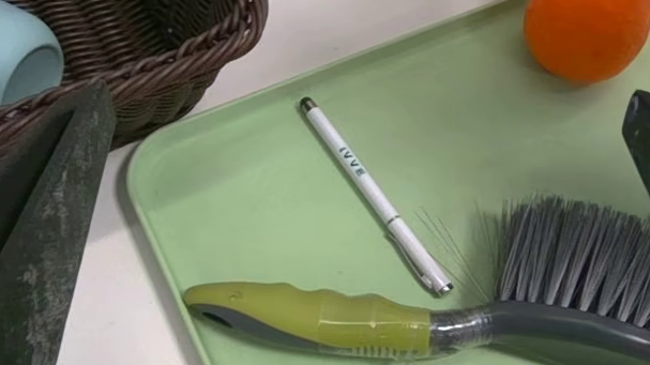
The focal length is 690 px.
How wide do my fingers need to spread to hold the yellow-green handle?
around 1.0 inches
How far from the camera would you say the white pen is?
around 14.0 inches
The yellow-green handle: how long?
around 4.5 inches
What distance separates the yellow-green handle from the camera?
around 12.4 inches
